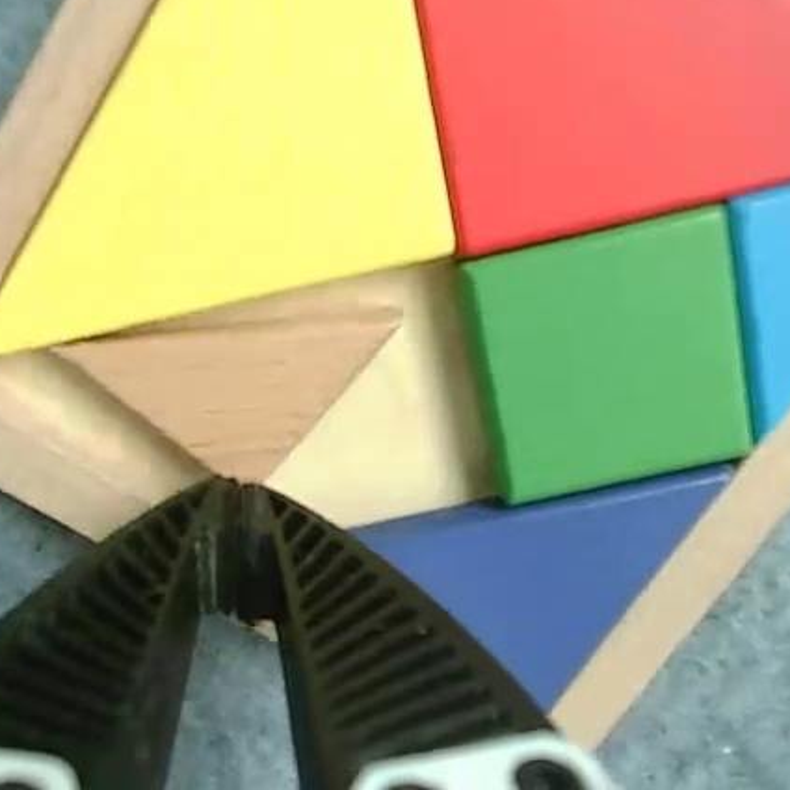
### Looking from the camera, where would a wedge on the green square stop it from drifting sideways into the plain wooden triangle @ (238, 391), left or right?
left

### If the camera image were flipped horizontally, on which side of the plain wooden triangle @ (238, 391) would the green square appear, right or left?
left

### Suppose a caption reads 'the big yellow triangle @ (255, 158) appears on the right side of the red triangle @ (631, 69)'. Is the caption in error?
yes

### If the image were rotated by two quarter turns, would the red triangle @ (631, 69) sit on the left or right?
left

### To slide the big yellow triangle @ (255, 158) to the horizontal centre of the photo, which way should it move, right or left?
right

